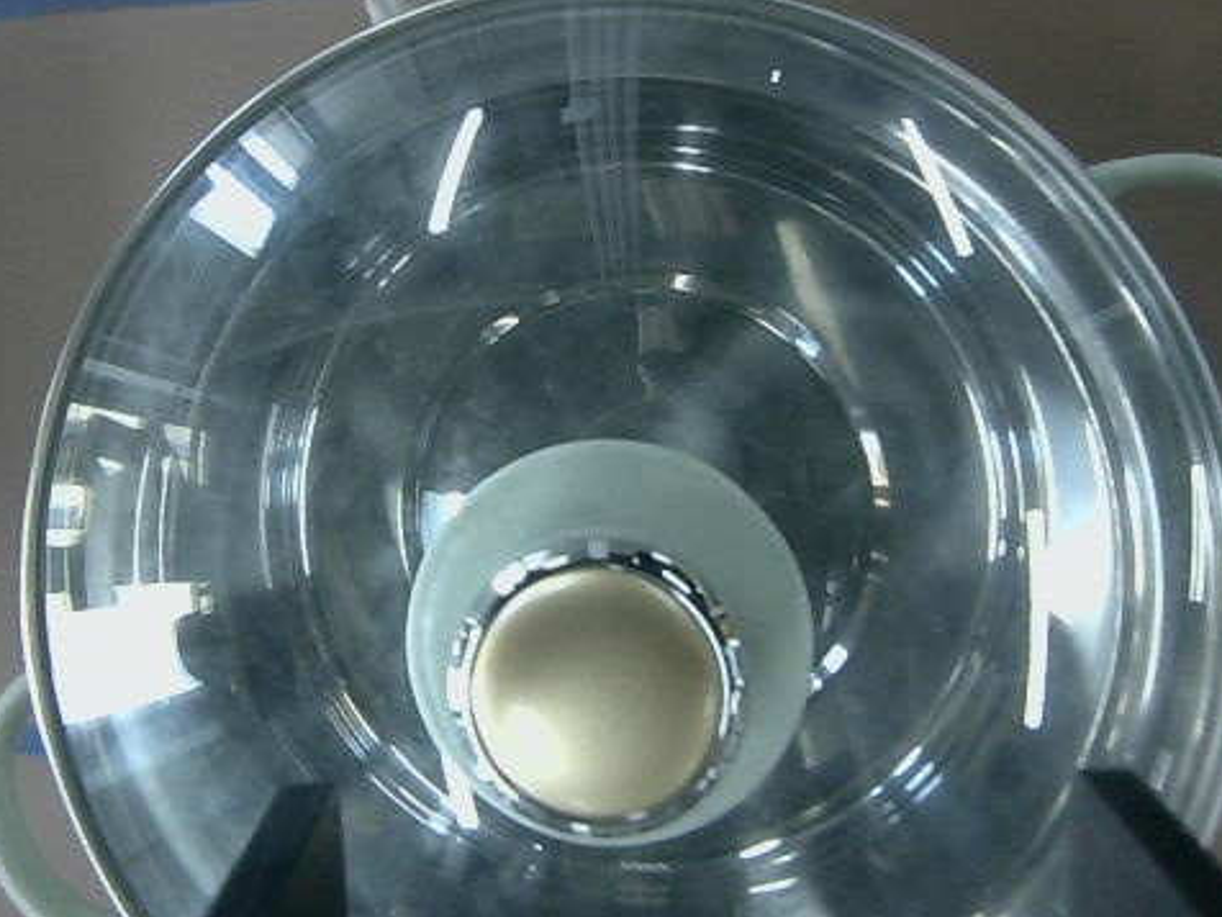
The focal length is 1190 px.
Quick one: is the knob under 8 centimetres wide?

yep

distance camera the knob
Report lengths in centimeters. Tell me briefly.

Close to 17.0 centimetres.

